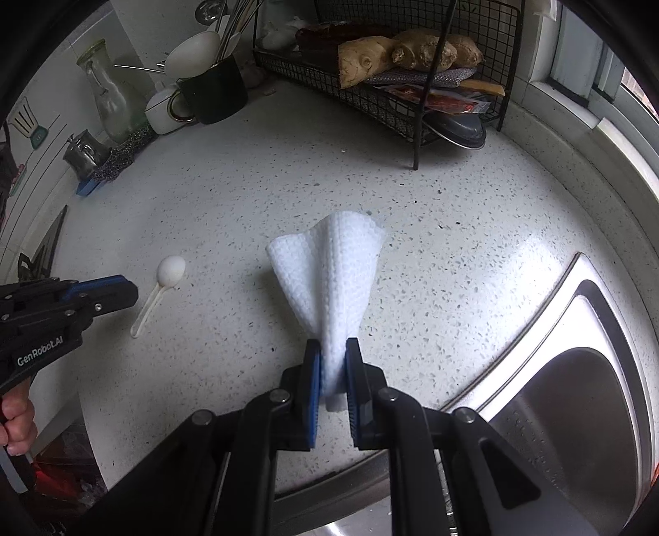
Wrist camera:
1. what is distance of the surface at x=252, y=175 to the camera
approx. 21.8 cm
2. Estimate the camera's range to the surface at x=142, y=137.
approx. 29.1 cm
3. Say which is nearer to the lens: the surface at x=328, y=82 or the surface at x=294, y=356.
the surface at x=294, y=356
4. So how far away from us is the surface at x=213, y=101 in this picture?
approx. 25.9 cm
